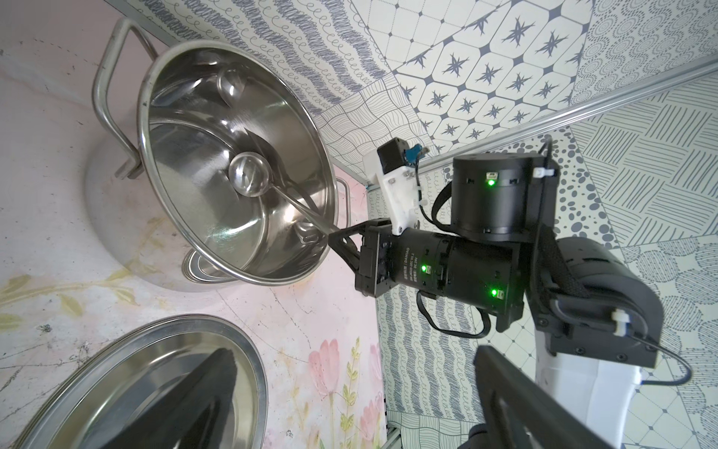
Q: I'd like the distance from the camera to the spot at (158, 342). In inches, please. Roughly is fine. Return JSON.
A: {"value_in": 12}
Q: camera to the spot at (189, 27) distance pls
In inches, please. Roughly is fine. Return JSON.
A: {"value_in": 16}
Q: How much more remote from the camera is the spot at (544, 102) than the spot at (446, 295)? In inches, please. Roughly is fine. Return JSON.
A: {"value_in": 16}
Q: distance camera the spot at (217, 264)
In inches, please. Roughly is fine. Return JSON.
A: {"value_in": 9}
